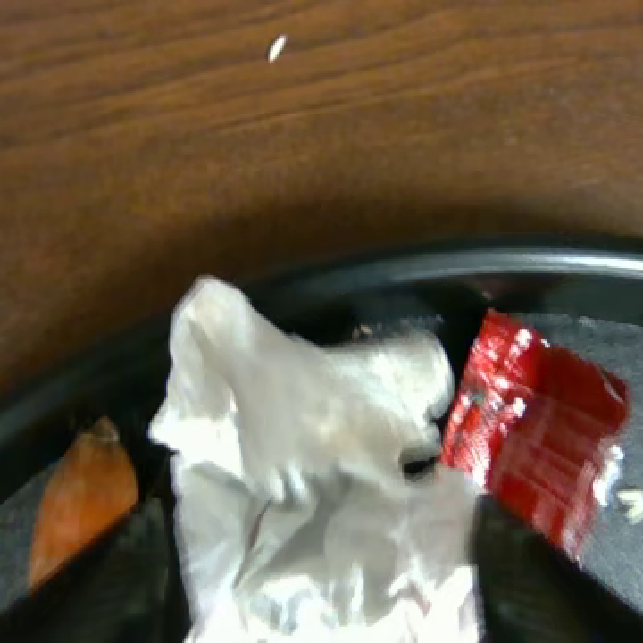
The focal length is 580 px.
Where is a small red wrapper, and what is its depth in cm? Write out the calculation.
Location: (533, 431)
Endpoints: (458, 396), (604, 469)
Apparent span = sqrt((604 - 458)^2 + (469 - 396)^2) = 163 px
Actual span: about 3.1 cm
Depth = focal length * actual span / apparent span = 580 * 3.1 / 163 = 11.0 cm
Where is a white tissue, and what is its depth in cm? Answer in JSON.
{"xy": [324, 543], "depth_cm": 10.9}
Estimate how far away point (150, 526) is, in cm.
8.2
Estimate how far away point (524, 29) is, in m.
0.14
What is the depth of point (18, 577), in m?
0.13
